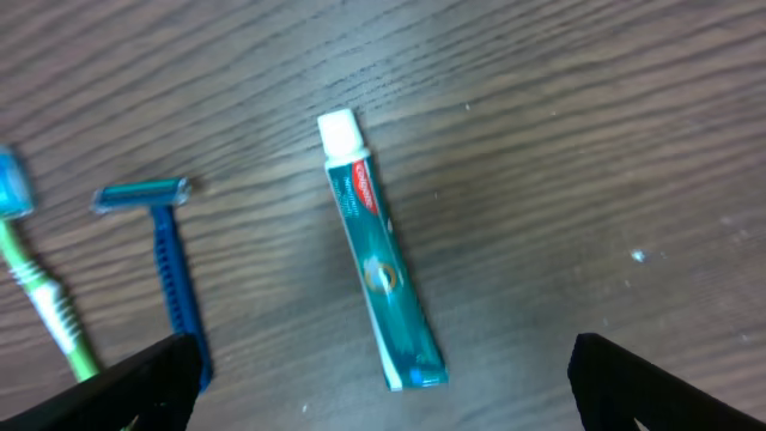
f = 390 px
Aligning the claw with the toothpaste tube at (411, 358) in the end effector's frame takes 0.016m right and 0.076m down.
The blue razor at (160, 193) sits 0.138m from the gripper's fingertips.
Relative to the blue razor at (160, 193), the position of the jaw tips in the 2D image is lower.
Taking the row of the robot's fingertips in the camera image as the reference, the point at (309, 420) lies below it.
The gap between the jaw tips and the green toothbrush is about 0.200m.
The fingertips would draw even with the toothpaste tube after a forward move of 0.075m.
